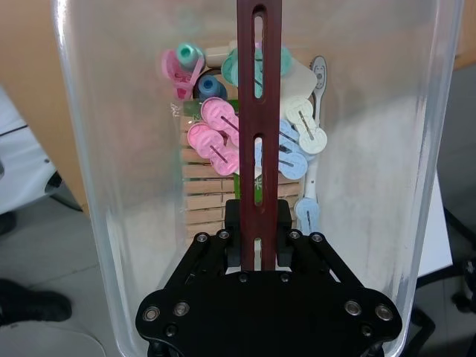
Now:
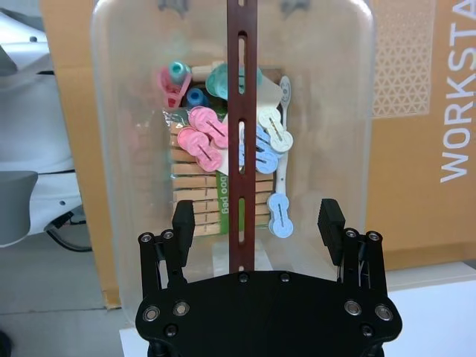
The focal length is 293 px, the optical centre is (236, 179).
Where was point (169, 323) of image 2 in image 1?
on the gripper
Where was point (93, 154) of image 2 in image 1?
[22, 86]
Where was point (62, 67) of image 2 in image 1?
out of view
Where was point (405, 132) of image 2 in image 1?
out of view
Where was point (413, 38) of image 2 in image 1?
out of view
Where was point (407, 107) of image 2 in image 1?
out of view
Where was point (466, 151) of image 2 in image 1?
out of view
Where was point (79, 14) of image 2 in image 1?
out of view
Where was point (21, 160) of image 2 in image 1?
out of view
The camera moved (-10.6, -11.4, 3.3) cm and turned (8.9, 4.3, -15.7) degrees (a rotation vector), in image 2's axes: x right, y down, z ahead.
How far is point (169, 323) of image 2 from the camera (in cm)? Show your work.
Same point in image 1: it moves with the camera, so can't triangulate
Estimated depth ≈ 10.5 cm
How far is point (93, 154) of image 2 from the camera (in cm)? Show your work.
Same point in image 1: (22, 86)
Lens distortion: small
Without the rotation = (22, 86) rotated by (-8.9, -4.3, 15.7) degrees = (27, 73)
Parallax in y = 73 − 154 = -81 px
Pixels from centre = 73 − 179 = -106 px
Depth = (focal length × move down − pixels from centre × move ahead) ÷ parallax = (293 × (-11.4) − (-106) × 3.3) ÷ (-81) = (-3340.2 − (-349.8)) ÷ (-81) = -2990.4 ÷ (-81) = 36.9 cm
